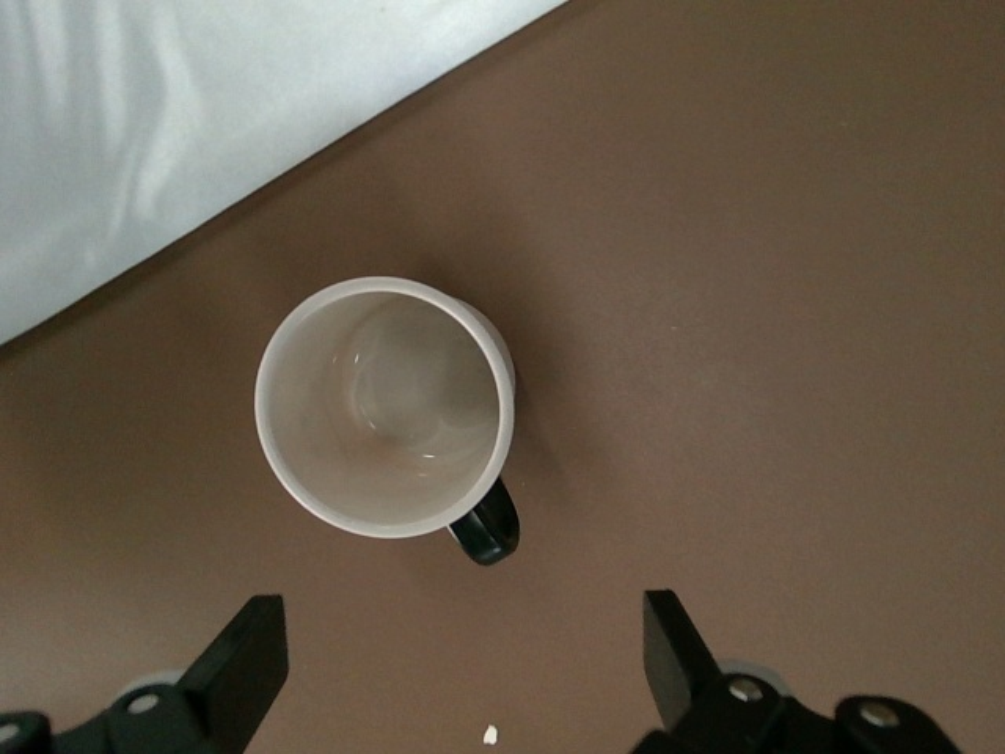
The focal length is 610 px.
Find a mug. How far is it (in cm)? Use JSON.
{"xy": [385, 406], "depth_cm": 30.3}
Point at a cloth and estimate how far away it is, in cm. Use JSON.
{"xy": [159, 142], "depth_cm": 29.6}
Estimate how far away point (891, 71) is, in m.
0.27
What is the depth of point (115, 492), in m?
0.32
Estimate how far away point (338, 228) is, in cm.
29.6
